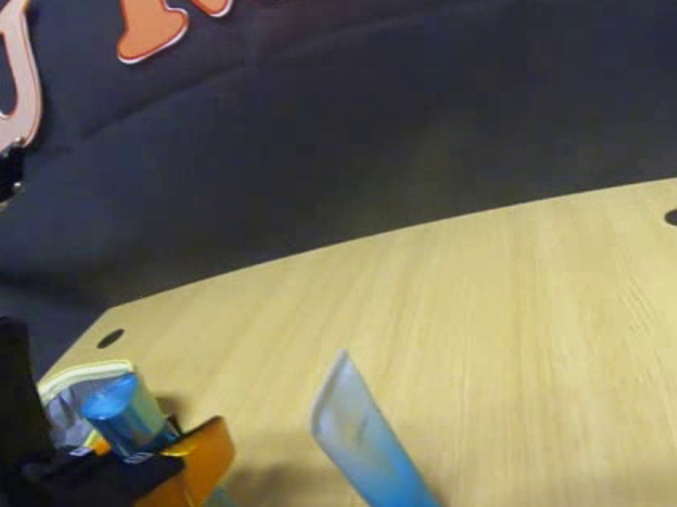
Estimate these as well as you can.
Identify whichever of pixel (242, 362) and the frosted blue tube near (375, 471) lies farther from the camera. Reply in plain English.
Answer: Out of pixel (242, 362) and the frosted blue tube near (375, 471), the one further from the camera is pixel (242, 362).
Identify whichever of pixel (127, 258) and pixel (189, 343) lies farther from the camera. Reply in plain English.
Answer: Out of pixel (127, 258) and pixel (189, 343), the one further from the camera is pixel (127, 258).
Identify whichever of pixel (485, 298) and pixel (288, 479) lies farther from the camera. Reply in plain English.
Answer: Out of pixel (485, 298) and pixel (288, 479), the one further from the camera is pixel (485, 298).
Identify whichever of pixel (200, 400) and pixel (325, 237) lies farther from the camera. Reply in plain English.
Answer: Out of pixel (200, 400) and pixel (325, 237), the one further from the camera is pixel (325, 237).
